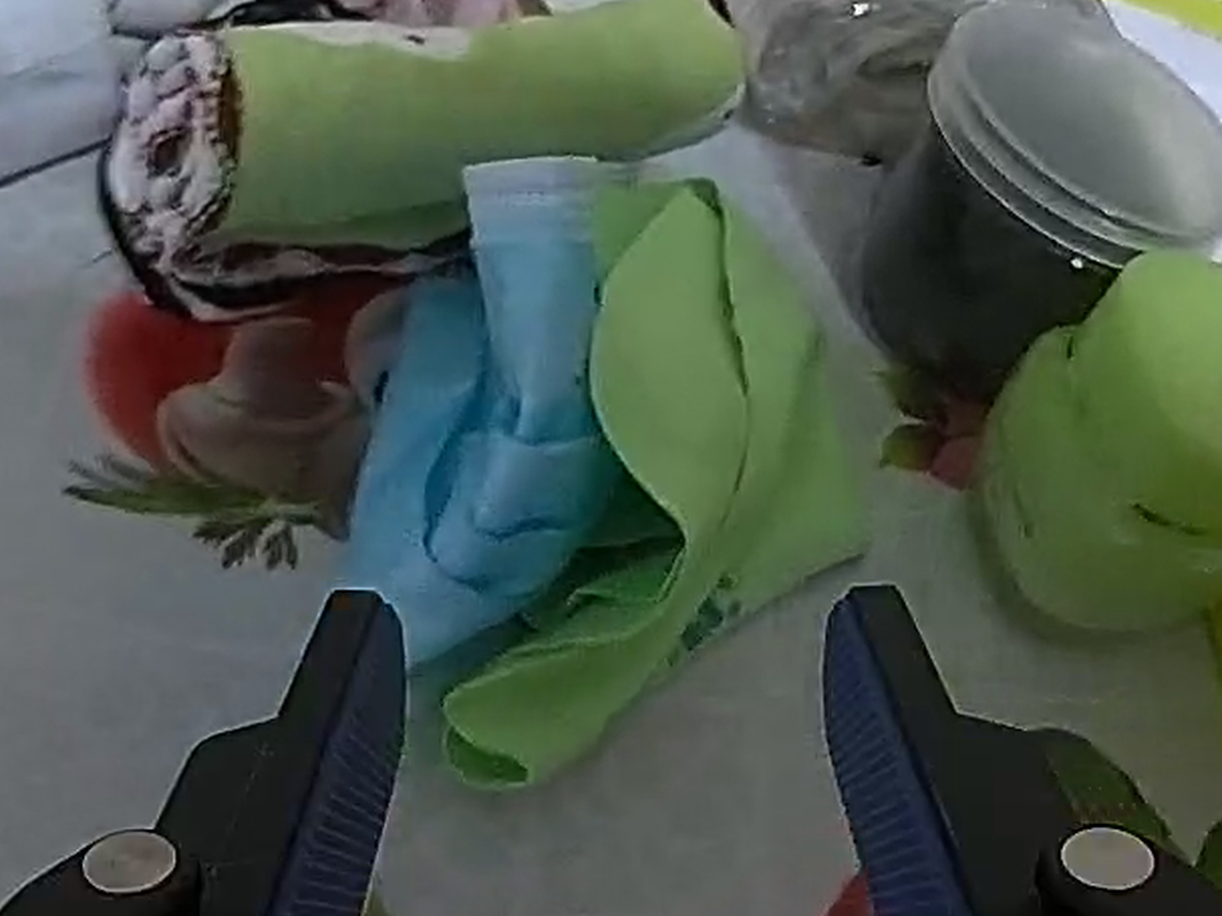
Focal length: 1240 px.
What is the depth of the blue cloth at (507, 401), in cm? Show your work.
Actual size: about 6.8 cm
Endpoints: (439, 660), (572, 160)
Apparent size = sqrt((572 - 439)^2 + (660 - 160)^2) = 517 px
Depth = focal length * actual size / apparent size = 1240 * 6.8 / 517 = 16.3 cm
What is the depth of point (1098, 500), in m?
0.191
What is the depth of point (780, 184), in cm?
28.1
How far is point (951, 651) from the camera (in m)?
0.209
